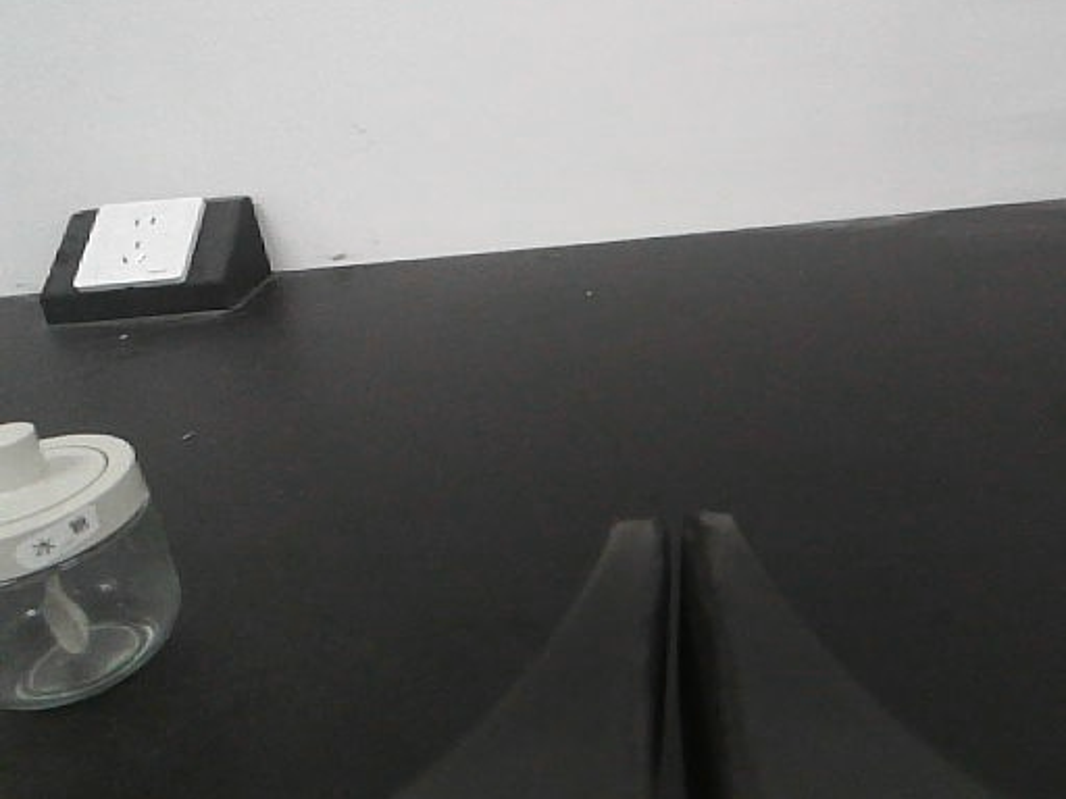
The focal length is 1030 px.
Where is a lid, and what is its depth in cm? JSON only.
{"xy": [71, 490], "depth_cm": 37.6}
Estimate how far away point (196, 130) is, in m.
0.849
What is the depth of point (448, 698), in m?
0.376
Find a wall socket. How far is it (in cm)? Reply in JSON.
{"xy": [140, 244], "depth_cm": 82.9}
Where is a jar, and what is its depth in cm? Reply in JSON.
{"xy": [90, 587], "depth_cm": 37.3}
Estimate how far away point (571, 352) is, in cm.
66.7
